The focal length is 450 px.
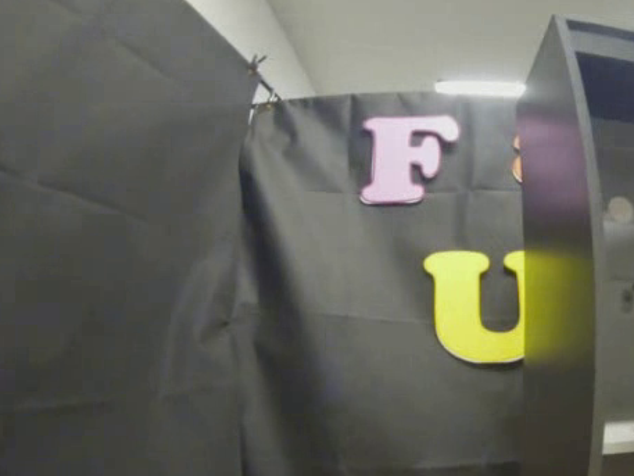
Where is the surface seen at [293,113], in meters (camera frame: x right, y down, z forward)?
(-0.094, -0.479, 1.449)

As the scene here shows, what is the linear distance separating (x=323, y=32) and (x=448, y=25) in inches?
33.73

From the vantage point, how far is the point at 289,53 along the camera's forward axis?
295.5 centimetres

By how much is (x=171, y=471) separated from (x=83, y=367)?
0.32 metres

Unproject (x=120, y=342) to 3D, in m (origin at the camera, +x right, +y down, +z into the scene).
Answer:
(-0.391, 0.205, 0.781)

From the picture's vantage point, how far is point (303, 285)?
1.14 m

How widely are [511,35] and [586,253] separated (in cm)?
277.2

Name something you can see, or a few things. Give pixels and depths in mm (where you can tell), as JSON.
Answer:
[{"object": "cabinet", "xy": [561, 300], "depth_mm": 514}, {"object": "black cloth wall", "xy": [14, 272]}]

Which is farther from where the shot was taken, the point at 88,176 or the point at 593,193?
the point at 88,176

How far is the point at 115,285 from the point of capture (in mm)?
810

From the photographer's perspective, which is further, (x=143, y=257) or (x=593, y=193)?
(x=143, y=257)

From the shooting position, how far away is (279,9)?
2683 millimetres

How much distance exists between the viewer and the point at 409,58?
3.01 meters

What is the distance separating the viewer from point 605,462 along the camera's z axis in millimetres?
521

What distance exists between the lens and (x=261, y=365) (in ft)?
3.51

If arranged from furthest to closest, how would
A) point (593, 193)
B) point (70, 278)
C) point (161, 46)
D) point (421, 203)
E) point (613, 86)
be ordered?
point (421, 203) → point (161, 46) → point (70, 278) → point (613, 86) → point (593, 193)

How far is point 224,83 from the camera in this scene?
4.311 feet

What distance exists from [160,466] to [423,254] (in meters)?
0.87
